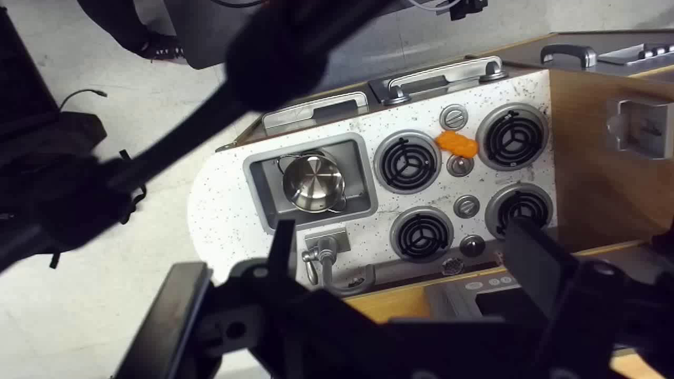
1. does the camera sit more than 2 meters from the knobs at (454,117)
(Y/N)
N
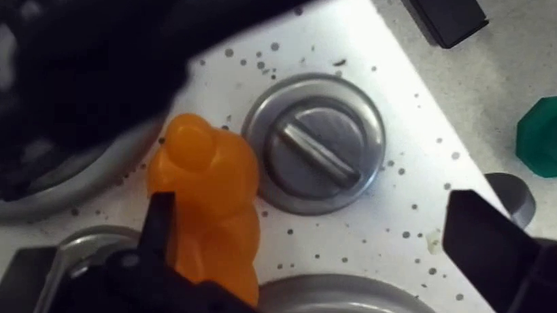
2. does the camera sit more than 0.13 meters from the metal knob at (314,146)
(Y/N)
Y
